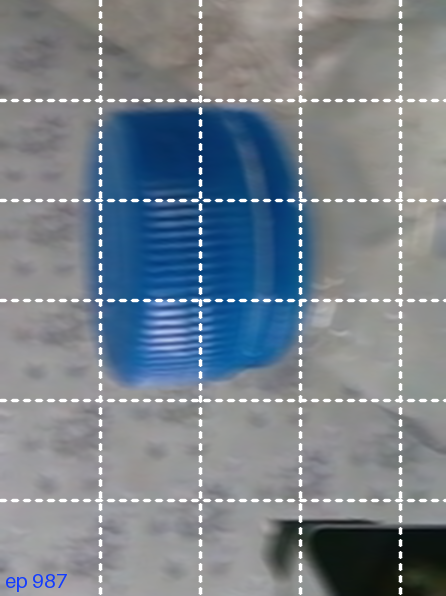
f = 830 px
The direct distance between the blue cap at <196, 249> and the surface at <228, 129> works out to 1.6 cm.
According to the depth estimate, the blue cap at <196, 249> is 8.9 cm from the camera.
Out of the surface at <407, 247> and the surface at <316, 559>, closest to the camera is the surface at <407, 247>.
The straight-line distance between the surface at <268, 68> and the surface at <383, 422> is 30.9 cm.
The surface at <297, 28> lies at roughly 56.8 cm from the camera.
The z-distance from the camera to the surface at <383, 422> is 71.5 cm.
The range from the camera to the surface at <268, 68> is 62.9 cm.
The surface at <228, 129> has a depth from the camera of 9.4 cm.
